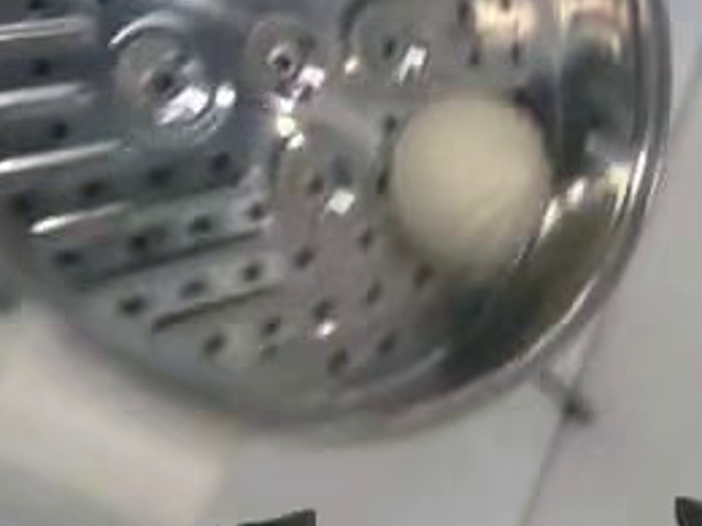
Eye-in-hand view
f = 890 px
<question>Give me the range from the camera to pixel (112,427). Roughly is fine.</question>
<answer>29 centimetres.</answer>
<question>Tell me how far into the scene pixel (603,252) sits, measured from the camera. Roughly is fine.</question>
<answer>36 centimetres.</answer>
<question>Find the distance between pixel (9,268) and the camera. Roughly is fine.</question>
<answer>33 centimetres.</answer>
<question>I want the one farther from the camera, pixel (508,190) or pixel (681,432).</question>
<answer>Pixel (681,432).</answer>
<question>How far is pixel (14,41) from me, looking through this camera? Roughly is fine.</question>
<answer>34 centimetres.</answer>
